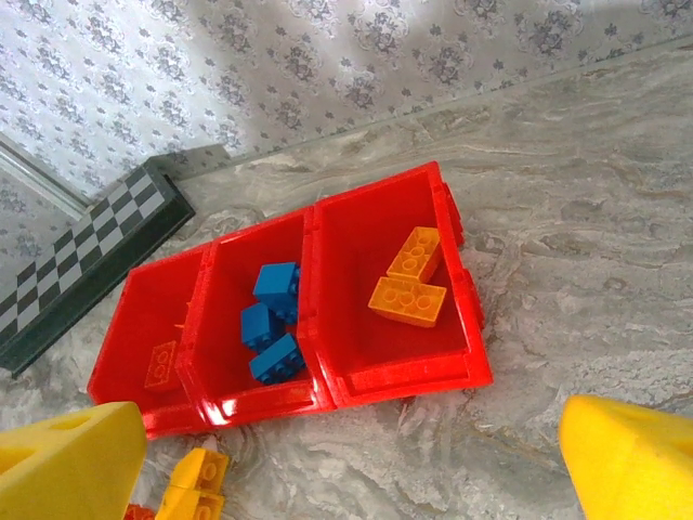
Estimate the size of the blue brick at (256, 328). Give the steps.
Physical size ≈ 3.9 cm
Edges: (242, 341), (273, 313)
Size in pixels = √((273 − 242)² + (341 − 313)²) = 42 px
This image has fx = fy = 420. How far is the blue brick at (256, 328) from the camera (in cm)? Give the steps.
Distance = focal length × physical size / size in pixels = 420 × 3.9 / 42 = 39.0 cm
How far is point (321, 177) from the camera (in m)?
0.556
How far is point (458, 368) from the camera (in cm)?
29.5
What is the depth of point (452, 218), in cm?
34.3
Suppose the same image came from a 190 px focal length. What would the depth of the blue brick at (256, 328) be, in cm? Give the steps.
Distance = focal length × physical size / size in pixels = 190 × 3.9 / 42 = 17.6 cm
